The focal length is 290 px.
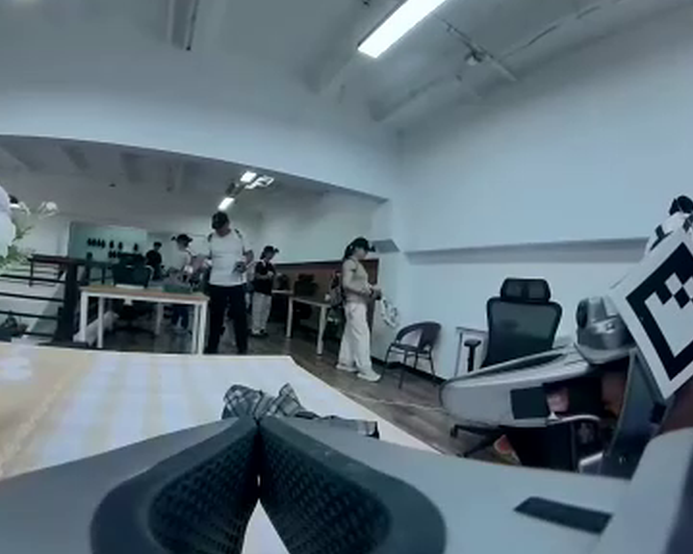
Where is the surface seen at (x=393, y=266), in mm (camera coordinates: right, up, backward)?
(638, 142, -4060)

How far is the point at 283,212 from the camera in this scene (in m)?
6.08

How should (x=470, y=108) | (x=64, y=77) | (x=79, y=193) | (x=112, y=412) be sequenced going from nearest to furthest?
(x=112, y=412)
(x=64, y=77)
(x=470, y=108)
(x=79, y=193)

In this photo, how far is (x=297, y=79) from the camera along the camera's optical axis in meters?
3.20

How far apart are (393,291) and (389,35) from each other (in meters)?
2.90

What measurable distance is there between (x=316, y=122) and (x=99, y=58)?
260.1 cm

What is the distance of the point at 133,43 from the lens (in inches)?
80.94

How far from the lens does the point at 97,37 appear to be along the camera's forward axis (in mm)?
1804

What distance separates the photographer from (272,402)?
338 mm

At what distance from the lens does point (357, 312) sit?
341.6 centimetres

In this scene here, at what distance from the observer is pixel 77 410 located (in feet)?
0.90

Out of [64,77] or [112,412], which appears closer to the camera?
[112,412]

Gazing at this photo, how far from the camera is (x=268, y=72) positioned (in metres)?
2.98

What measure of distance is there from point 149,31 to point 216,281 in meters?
3.02

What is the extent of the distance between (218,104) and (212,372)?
3128 mm

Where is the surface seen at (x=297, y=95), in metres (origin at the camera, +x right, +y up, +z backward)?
(-0.486, 2.223, -3.206)

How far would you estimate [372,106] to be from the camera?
3787mm

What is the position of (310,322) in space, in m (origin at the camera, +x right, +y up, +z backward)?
(-0.632, -0.833, -5.313)

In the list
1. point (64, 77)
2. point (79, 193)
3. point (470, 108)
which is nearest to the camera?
point (64, 77)

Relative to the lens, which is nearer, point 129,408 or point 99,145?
point 129,408

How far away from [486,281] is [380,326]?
1545 millimetres

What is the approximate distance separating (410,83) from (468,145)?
99.2 cm

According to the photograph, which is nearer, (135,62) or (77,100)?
(77,100)
